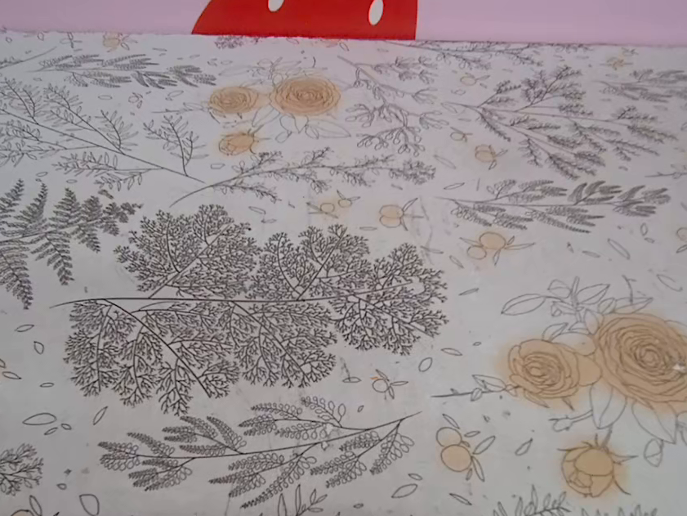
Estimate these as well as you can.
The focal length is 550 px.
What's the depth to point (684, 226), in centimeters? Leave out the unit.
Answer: 26.9
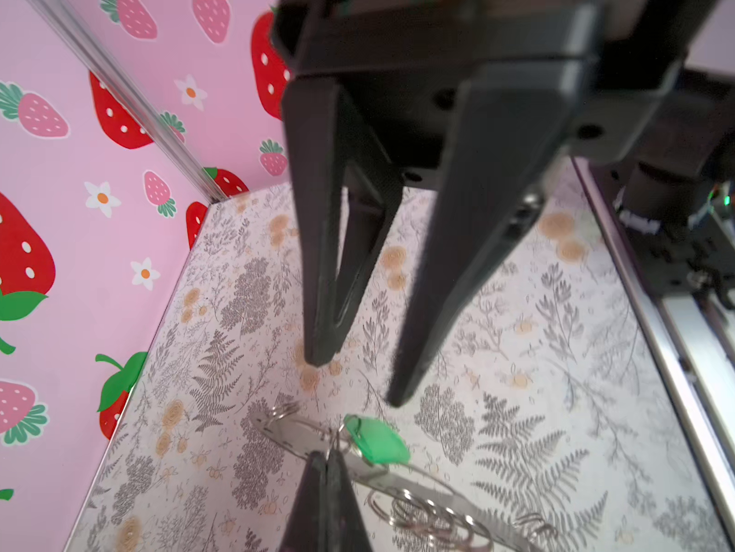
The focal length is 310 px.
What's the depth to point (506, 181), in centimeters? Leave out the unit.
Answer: 6.9
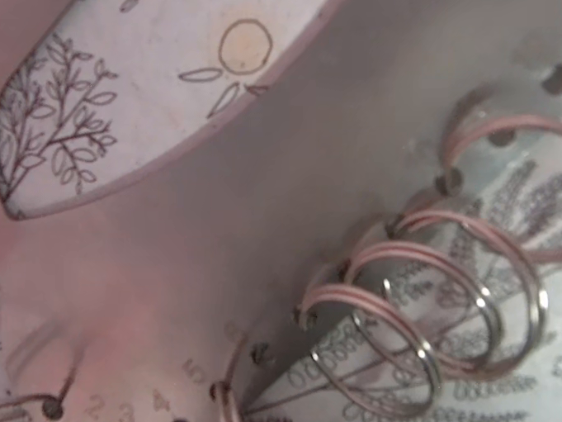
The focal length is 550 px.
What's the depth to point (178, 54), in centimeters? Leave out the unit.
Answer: 8.7
